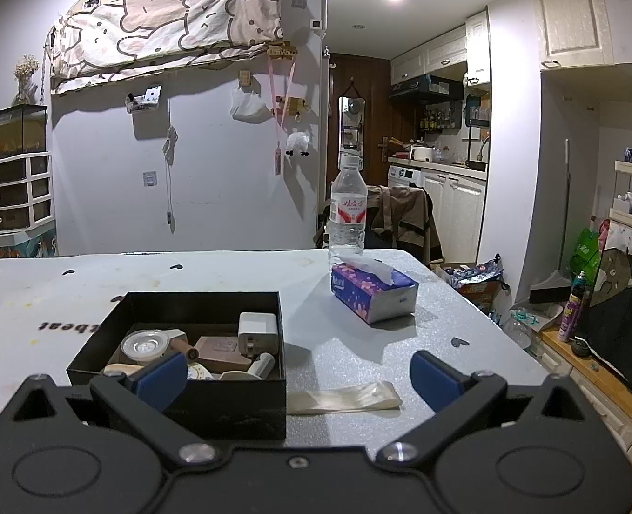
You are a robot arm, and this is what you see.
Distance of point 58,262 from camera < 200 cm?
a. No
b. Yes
b
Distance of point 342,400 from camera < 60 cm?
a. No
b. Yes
b
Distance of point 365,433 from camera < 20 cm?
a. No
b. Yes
a
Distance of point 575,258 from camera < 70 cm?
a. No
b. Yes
a
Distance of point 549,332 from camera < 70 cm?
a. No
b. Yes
a
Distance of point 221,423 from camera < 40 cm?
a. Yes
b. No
a
